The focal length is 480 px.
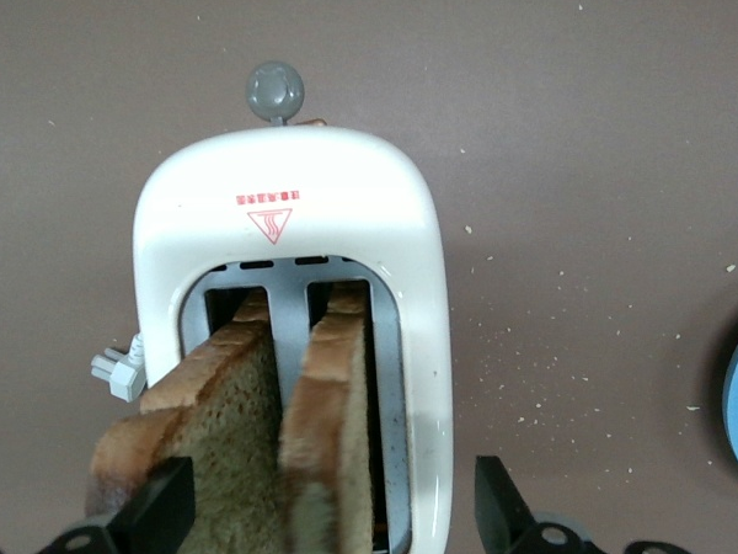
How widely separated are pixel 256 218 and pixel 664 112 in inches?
11.95

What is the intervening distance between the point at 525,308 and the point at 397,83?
7.31 inches

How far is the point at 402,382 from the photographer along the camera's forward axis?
0.20m

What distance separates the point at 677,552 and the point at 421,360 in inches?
4.29

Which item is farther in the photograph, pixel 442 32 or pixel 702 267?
pixel 702 267

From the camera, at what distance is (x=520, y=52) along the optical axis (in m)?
0.33

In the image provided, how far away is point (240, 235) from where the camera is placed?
0.600ft

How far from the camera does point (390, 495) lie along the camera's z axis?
0.21m

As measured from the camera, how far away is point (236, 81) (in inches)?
12.89

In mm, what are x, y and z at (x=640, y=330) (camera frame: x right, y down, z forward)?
(204, 40, 357)

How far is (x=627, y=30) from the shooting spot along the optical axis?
0.32 m

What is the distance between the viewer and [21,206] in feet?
1.12

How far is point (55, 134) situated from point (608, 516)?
0.51 meters

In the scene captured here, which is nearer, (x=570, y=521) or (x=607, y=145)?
(x=607, y=145)

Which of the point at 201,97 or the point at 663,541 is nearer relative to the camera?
the point at 201,97

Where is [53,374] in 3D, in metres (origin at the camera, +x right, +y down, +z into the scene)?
(-0.244, 0.076, 0.362)

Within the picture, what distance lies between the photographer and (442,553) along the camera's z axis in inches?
8.49

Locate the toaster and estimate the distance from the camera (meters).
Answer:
(287, 184), 0.180 meters
